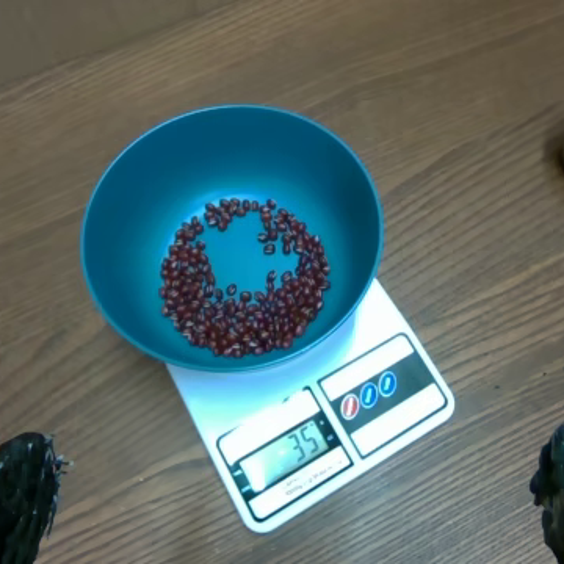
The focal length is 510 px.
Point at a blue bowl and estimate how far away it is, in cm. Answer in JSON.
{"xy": [231, 151], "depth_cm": 33.8}
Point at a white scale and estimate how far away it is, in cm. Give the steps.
Pixel: (307, 420)
Opposite edges: (208, 453), (423, 350)
Apparent size = √((423 − 208)² + (453 − 350)²) = 238 px
Real size ≈ 15.2 cm
Depth = focal length × real size / apparent size = 510 × 15.2 / 238 = 32.6 cm
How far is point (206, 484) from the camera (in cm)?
32.3
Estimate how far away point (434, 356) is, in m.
0.356
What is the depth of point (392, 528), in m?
0.311
